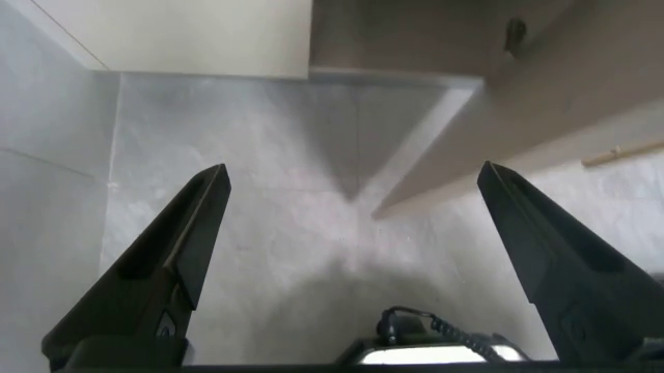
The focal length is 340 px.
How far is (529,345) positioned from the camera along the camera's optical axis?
73.0cm

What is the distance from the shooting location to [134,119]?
0.748 metres

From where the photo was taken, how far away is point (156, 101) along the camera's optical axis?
2.484 ft

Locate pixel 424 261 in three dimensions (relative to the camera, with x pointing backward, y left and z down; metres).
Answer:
(-0.746, -0.218, 0.147)

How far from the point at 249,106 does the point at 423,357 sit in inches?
24.61

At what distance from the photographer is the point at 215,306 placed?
0.696m

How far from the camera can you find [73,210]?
0.627m

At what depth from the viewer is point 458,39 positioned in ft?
2.330

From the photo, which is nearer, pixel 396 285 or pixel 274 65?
pixel 274 65

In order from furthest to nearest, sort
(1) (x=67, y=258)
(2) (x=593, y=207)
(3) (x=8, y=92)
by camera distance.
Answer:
(2) (x=593, y=207) > (1) (x=67, y=258) > (3) (x=8, y=92)

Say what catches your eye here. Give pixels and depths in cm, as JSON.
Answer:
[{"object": "grey floor", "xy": [353, 170], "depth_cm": 77.5}]

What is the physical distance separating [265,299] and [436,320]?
14.15 inches

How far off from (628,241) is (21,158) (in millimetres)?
1324

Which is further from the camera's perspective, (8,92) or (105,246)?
(105,246)

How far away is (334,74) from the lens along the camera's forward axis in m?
0.688

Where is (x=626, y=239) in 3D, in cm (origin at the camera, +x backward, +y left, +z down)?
(-84.8, -78.5, 11.3)

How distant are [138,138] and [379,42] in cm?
57.0

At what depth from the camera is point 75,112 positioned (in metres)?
0.611
